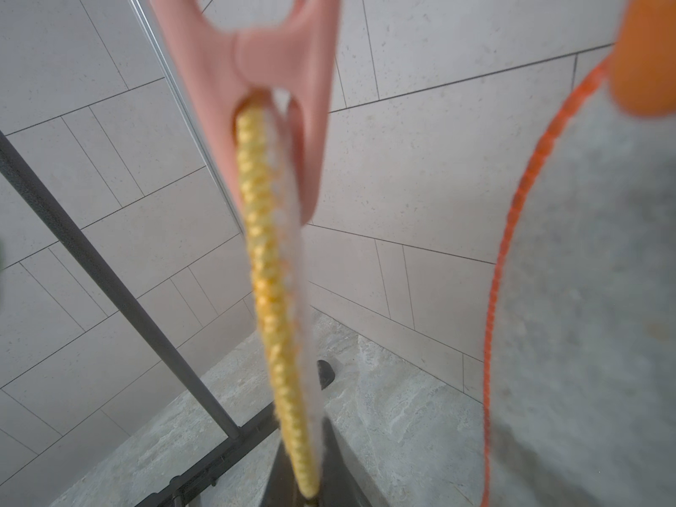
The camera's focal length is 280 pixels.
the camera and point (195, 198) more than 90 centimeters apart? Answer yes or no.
no
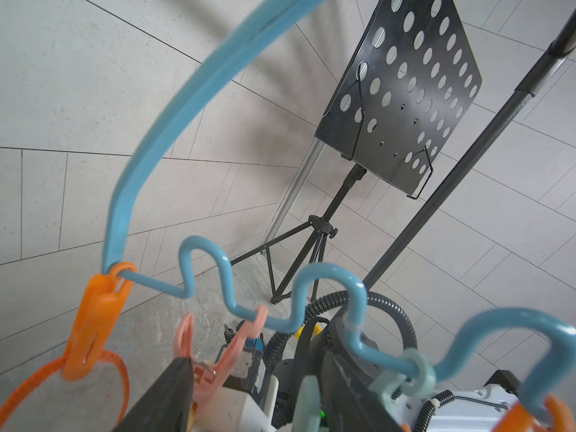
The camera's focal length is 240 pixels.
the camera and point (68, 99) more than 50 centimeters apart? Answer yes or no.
no
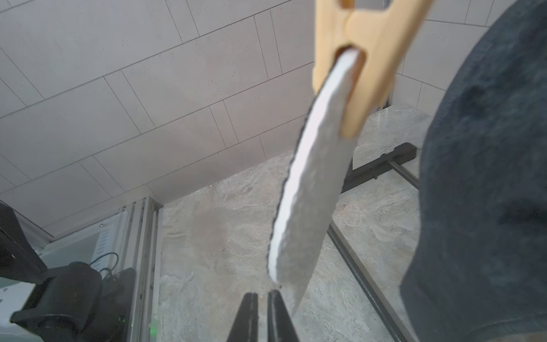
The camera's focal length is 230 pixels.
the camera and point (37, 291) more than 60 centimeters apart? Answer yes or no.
no
